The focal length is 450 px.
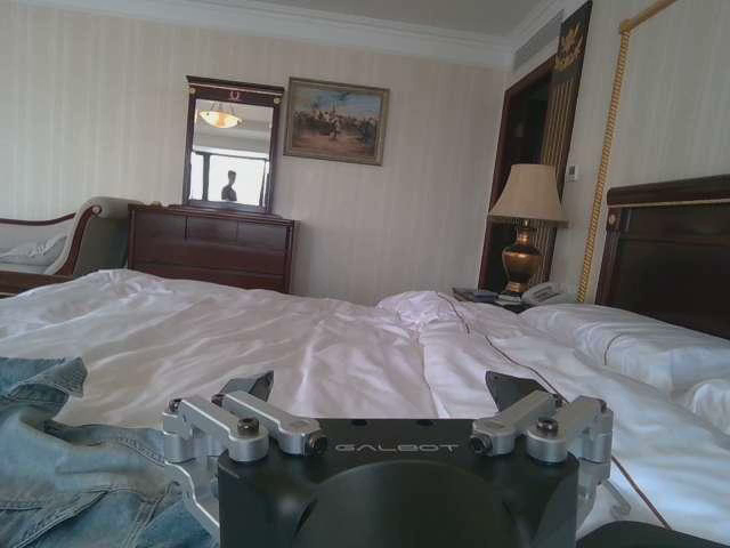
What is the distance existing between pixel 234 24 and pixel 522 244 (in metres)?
2.744

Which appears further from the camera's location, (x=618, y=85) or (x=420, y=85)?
(x=420, y=85)

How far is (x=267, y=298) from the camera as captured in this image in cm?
157.1

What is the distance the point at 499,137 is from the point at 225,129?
2.186m

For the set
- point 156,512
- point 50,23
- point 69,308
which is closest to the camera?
point 156,512

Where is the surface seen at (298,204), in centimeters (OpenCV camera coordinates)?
(-50.2, -57.8, 362.3)

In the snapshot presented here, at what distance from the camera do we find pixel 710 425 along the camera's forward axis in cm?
61.1

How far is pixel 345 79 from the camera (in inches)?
138.89

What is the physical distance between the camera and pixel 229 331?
43.21 inches

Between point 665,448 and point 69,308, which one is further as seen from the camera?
point 69,308

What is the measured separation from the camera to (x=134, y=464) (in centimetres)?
46.3

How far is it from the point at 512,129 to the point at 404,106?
0.877 m

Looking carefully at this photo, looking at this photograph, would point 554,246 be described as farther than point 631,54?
Yes

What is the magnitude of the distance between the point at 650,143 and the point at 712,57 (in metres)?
0.351

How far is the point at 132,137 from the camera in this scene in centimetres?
346.4

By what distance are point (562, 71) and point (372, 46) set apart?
153.4 centimetres

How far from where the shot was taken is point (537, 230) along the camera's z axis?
2.524 meters

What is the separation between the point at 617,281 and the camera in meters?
1.924

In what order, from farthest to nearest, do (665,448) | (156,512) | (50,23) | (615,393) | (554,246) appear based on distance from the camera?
(50,23) → (554,246) → (615,393) → (665,448) → (156,512)

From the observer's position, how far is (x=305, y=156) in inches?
140.77

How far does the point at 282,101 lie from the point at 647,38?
245.5 cm

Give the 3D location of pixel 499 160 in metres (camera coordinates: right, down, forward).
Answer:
(1.113, -0.929, 3.572)

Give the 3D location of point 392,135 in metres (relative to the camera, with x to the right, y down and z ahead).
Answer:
(0.265, -1.139, 3.608)
